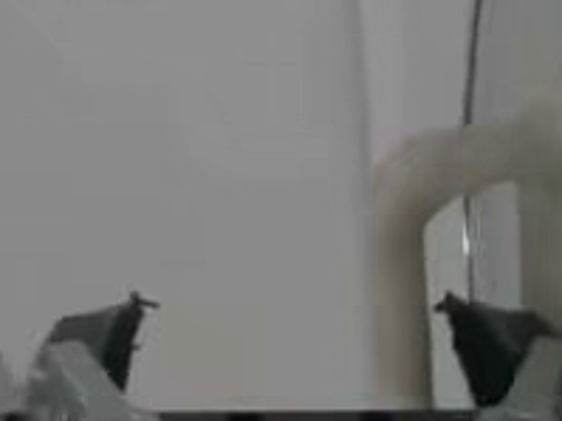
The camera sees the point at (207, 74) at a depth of 525 mm.
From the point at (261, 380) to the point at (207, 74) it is 179 mm.
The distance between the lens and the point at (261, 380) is 554 mm.
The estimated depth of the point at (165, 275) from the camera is 537 mm.
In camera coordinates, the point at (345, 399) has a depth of 561 mm.
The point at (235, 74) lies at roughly 528 mm from the camera.
